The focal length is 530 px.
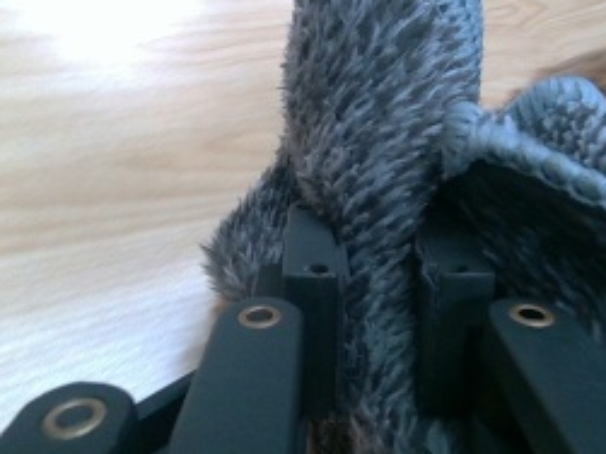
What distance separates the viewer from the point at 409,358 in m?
0.090

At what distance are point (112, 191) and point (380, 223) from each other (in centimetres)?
11.8

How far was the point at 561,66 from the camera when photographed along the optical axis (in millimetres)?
295

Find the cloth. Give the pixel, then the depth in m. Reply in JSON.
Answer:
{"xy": [389, 138], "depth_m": 0.096}

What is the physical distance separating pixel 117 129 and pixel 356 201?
13.0cm

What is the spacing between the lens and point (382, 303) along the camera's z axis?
0.094 m

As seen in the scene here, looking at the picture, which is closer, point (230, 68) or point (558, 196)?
point (558, 196)

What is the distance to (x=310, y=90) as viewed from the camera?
0.343 feet

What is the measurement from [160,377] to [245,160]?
8.8 centimetres

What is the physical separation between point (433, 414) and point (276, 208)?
5.7cm

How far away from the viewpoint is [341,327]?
90 millimetres

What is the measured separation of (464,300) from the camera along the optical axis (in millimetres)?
81

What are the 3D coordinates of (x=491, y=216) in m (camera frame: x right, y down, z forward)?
(0.035, -0.002, 0.095)

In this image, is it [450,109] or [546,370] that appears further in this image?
[450,109]

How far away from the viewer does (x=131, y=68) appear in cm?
21.4

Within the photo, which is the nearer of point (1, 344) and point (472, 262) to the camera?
point (472, 262)

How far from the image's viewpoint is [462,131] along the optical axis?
9.2cm

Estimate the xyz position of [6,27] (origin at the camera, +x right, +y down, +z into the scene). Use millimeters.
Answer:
(-113, -76, 209)
